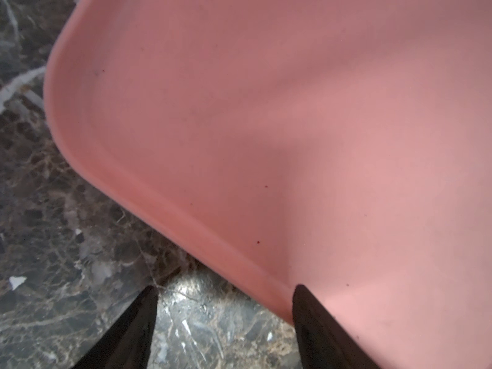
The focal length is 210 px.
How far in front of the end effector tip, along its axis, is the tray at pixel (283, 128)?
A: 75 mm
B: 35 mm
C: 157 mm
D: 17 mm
B

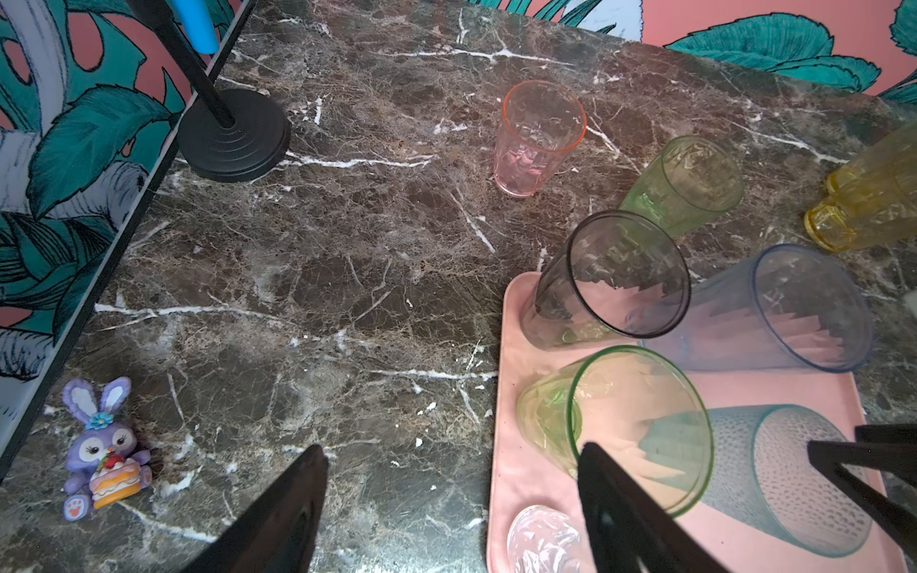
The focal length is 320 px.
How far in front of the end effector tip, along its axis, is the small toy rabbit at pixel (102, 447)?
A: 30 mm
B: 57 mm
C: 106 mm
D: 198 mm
C

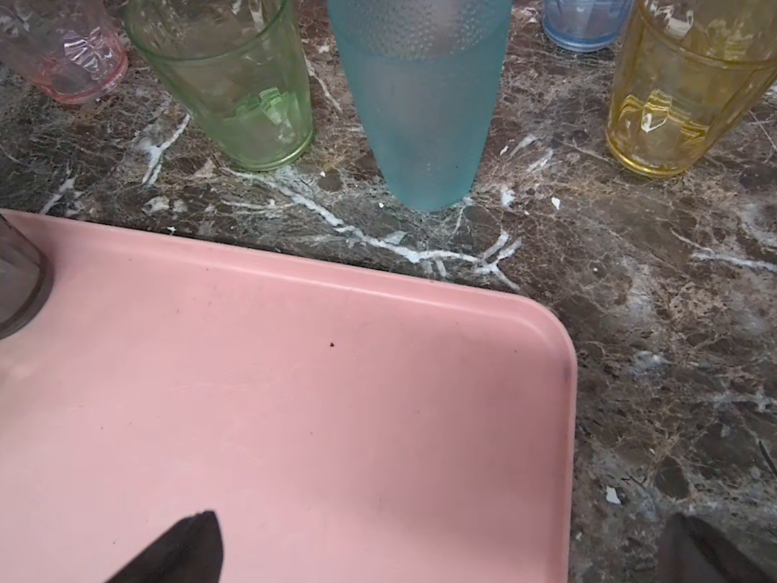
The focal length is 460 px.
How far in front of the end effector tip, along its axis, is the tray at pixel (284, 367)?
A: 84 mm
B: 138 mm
B

